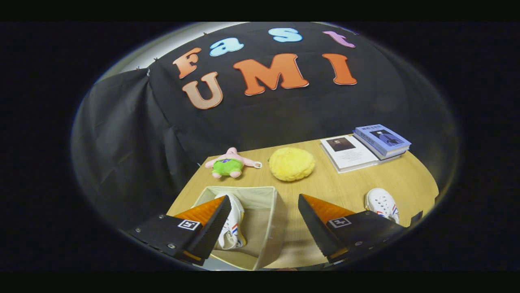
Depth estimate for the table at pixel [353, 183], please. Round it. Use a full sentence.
The table at pixel [353, 183] is at a depth of 0.36 metres.

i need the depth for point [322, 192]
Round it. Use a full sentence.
Point [322, 192] sits 0.38 metres from the camera.

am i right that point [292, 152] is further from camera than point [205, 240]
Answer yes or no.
Yes

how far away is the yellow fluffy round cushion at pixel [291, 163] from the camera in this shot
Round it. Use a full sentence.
The z-distance from the camera to the yellow fluffy round cushion at pixel [291, 163] is 0.41 metres.

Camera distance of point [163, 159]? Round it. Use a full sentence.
Point [163, 159] appears at a camera distance of 0.84 metres.

